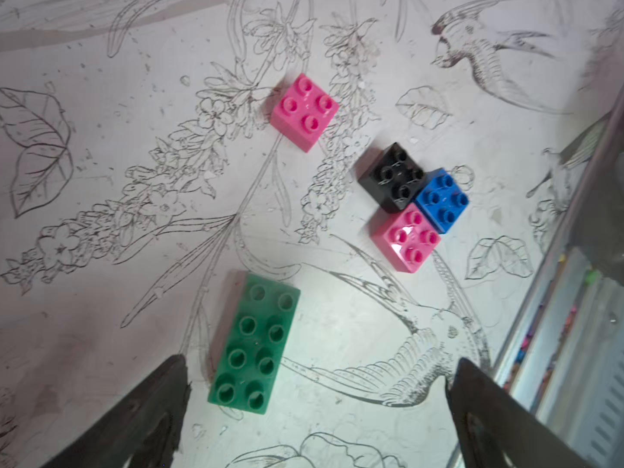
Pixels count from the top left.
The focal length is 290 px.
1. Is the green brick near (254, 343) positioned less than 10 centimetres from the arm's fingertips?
Yes.
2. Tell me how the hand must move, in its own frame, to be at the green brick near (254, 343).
Left: 3.7 centimetres, then down: 4.7 centimetres, then forward: 5.0 centimetres.
